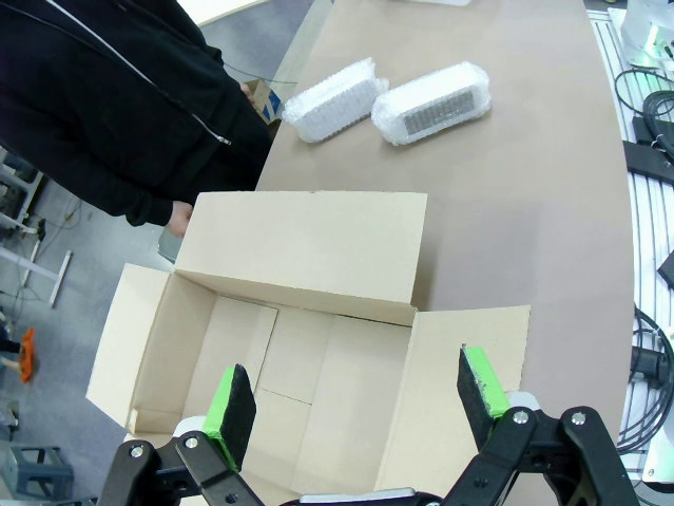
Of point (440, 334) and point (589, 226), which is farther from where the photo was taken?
point (589, 226)

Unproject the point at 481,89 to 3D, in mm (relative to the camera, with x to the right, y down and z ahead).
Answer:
(205, -233, 482)

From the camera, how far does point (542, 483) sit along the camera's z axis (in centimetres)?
32.3

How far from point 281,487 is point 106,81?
73.4cm

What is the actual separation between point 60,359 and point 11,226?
2.501 meters

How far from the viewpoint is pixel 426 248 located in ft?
1.611

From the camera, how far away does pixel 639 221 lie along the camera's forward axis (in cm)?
50.3

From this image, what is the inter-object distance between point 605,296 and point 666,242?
10.31 inches

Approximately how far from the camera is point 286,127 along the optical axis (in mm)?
692

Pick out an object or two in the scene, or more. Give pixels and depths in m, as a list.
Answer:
- open cardboard box (307,370): 0.487 m

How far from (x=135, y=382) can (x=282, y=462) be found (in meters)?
0.232

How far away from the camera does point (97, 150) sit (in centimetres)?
64.4

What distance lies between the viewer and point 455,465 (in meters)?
0.269

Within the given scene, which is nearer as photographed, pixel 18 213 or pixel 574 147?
pixel 574 147

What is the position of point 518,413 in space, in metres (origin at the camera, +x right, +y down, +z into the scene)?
(0.050, 0.044, 0.090)

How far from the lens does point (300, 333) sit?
511mm

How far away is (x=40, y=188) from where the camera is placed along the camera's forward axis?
369.2 centimetres

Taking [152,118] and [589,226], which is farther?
[152,118]
